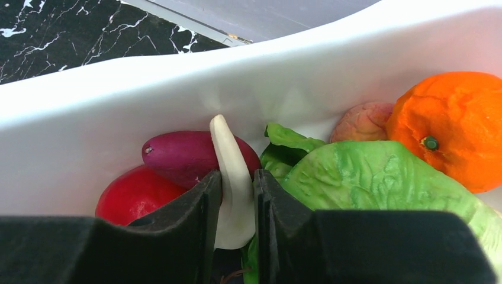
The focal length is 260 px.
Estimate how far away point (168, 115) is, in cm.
12.5
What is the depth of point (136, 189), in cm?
15.7
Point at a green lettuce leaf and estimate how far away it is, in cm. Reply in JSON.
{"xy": [379, 178], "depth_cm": 12.5}
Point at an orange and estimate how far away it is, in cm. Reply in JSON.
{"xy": [456, 124], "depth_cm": 12.8}
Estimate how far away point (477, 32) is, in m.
0.130
